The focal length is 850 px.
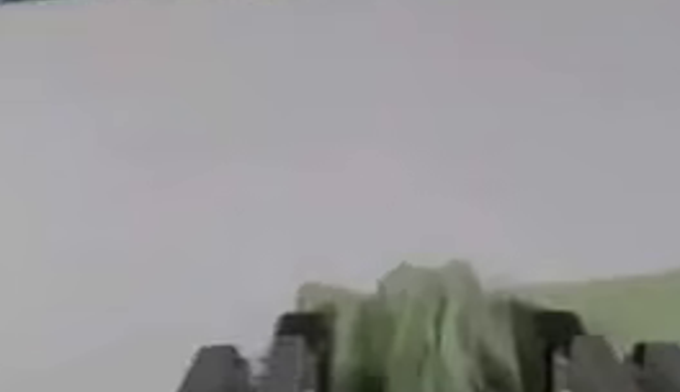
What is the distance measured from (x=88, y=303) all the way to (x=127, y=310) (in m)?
0.017

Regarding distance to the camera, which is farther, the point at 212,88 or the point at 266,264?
the point at 212,88

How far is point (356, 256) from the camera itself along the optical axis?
338 millimetres

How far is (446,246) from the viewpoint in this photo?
1.107 ft

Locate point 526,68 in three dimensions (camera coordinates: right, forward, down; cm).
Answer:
(10.0, 44.4, -6.8)

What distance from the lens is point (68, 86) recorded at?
46.9cm

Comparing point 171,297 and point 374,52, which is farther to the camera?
point 374,52

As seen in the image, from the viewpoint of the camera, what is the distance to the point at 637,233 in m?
0.332

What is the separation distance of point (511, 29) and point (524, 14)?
21 mm

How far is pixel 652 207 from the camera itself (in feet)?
1.128

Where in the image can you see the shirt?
(426,336)

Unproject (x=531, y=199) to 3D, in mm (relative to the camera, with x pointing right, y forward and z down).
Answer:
(81, 356, 1)

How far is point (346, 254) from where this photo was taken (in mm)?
339

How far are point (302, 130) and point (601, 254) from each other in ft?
0.516

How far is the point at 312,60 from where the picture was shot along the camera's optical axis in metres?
0.466

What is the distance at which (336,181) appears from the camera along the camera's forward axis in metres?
0.378

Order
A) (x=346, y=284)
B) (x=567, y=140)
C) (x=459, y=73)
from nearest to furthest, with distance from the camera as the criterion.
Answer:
(x=346, y=284) < (x=567, y=140) < (x=459, y=73)

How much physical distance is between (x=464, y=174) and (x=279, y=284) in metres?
0.099
